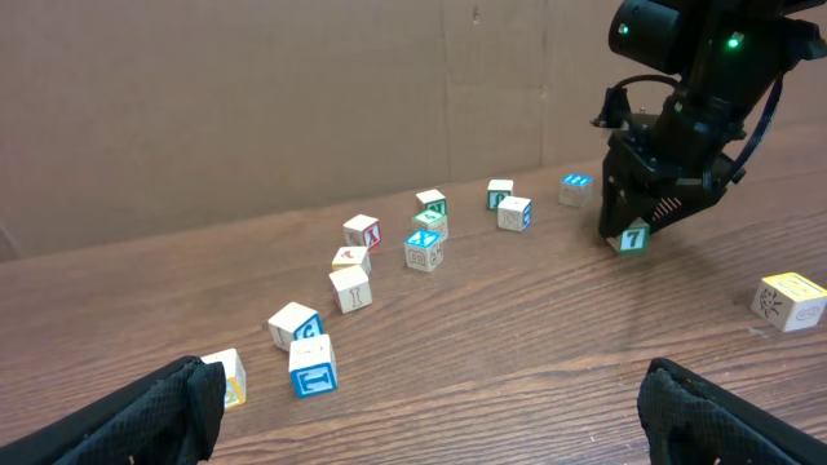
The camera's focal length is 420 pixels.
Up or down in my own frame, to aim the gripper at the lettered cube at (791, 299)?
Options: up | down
down
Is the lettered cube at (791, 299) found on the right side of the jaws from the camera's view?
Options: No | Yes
Yes
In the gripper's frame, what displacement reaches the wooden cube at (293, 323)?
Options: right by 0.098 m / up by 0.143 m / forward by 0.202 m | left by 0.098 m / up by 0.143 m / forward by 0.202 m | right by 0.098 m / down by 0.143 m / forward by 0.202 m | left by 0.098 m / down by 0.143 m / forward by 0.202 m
left by 0.098 m / down by 0.143 m / forward by 0.202 m
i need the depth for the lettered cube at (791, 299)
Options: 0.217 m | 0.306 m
0.306 m
